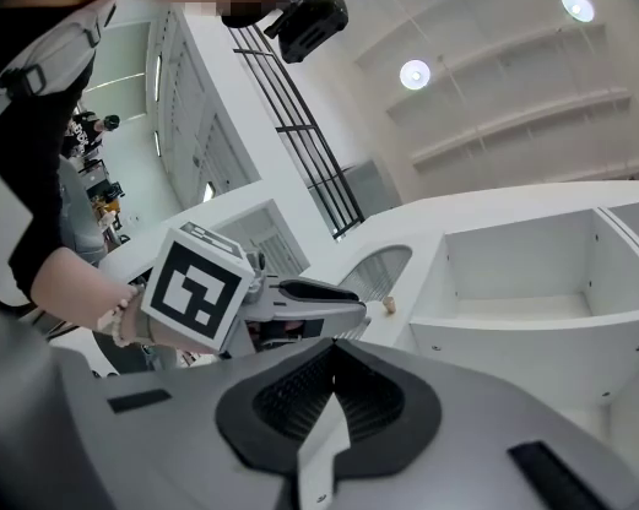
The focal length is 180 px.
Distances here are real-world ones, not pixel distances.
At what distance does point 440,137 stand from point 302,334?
4442 mm

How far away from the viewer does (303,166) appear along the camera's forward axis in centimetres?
227.9

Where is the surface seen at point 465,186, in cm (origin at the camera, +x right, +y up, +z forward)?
(306.3, 144.9, 308.1)

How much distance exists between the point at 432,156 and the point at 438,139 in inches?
15.41

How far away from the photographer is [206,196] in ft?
9.072

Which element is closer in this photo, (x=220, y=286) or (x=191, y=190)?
(x=220, y=286)

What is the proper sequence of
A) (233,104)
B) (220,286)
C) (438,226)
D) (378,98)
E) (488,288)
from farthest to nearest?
(378,98) → (233,104) → (438,226) → (488,288) → (220,286)

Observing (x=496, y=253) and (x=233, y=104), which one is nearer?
(x=496, y=253)

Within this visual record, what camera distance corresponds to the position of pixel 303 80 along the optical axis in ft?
8.267

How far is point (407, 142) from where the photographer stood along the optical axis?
11.255ft

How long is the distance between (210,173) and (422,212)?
3.349 meters

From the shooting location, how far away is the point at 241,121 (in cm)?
155.2

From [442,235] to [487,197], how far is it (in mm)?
1184

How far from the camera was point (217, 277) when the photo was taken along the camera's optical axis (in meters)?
0.112

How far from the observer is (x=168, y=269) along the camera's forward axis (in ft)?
0.339

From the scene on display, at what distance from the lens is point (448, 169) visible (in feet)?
10.405

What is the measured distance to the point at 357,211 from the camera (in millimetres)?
2719

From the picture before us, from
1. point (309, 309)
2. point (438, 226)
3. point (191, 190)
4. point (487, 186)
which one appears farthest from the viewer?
point (191, 190)

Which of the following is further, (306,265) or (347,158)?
(347,158)

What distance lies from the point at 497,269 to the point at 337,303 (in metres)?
0.493

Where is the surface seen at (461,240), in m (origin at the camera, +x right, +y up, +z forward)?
(0.377, 0.036, 0.409)

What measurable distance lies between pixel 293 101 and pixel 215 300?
3110mm

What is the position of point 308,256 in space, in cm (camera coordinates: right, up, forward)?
(-11.6, -1.9, 192.5)
